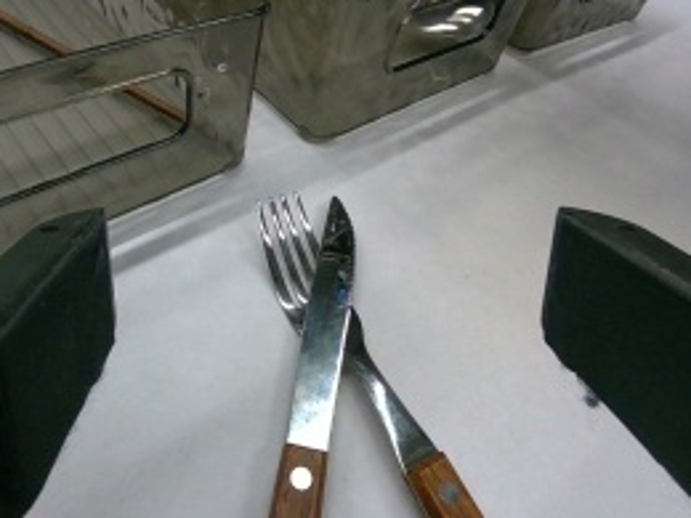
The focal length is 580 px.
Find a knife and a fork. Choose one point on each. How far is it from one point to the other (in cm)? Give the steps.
Knife: pixel (298, 490), depth ≈ 15.7 cm
Fork: pixel (291, 243), depth ≈ 23.0 cm
Offset across the image ≈ 6.2 cm
Depth offset = 23.0 - 15.7 = 7.3 cm
Total distance = √(offset across the image² + depth offset²) = √(6.2² + 7.3²) = 9.6 cm
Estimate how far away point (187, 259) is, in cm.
21.8
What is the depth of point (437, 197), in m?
0.262
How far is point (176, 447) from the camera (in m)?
0.169
